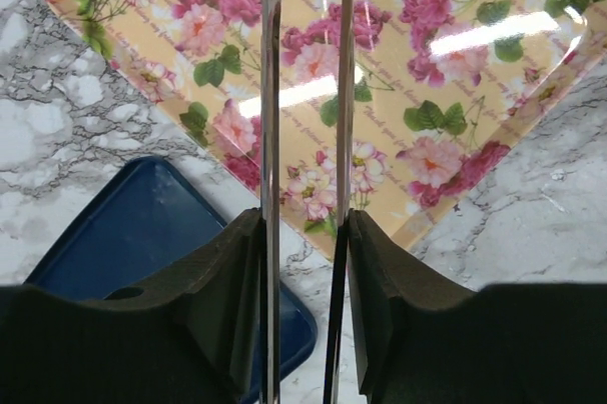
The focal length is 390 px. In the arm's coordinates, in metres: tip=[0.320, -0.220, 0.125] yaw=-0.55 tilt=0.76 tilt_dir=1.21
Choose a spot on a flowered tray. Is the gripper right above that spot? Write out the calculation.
Flowered tray: pixel (482, 19)
Where the gripper would land: (342, 176)
Offset right in the image ≈ 0.081 m
Offset up in the image ≈ 0.093 m
Image right, in the arm's axes = (cos(yaw), sin(yaw)) = (cos(-0.55), sin(-0.55)) = (0.853, -0.523)
Image up, in the arm's axes = (-sin(yaw), cos(yaw)) = (0.523, 0.853)
Move = offset right · image right + offset up · image up = 0.081 · (0.853, -0.523) + 0.093 · (0.523, 0.853) = (0.118, 0.037) m
Target = tip + move = (0.320, -0.220) + (0.118, 0.037) = (0.438, -0.183) m
Distance to move = √(0.118² + 0.037²) = 0.124 m
Lined up (within 0.02 m)? 0.124 ≥ 0.02, so no
